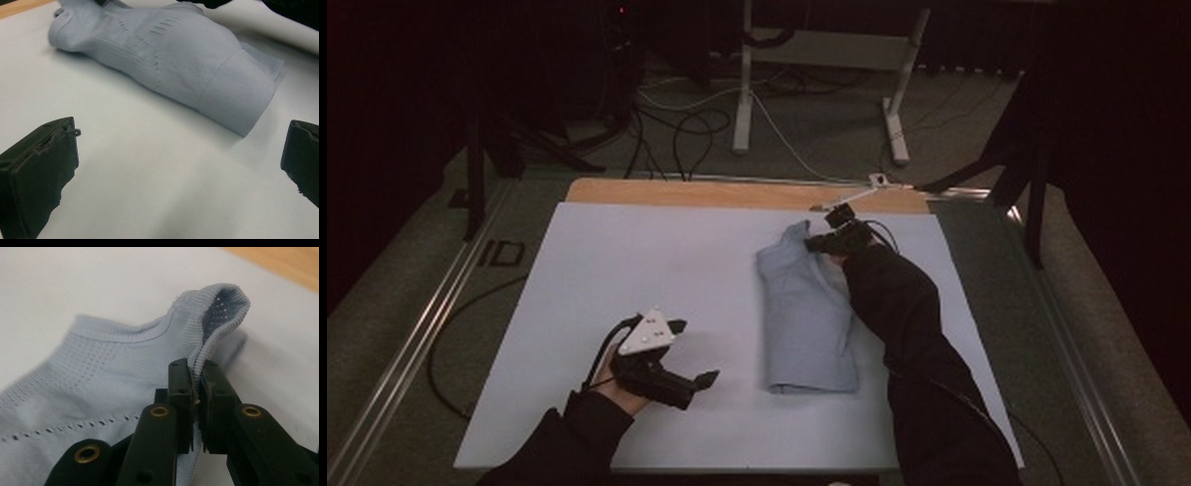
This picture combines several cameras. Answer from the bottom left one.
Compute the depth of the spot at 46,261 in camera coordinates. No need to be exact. Around 24 centimetres
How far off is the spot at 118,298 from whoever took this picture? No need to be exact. Around 19 centimetres
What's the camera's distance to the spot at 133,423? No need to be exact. Around 11 centimetres
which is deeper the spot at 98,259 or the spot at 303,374 The spot at 98,259
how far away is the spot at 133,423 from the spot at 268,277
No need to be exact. Around 16 centimetres
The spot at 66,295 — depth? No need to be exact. Around 21 centimetres
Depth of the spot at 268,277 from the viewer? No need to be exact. Around 18 centimetres
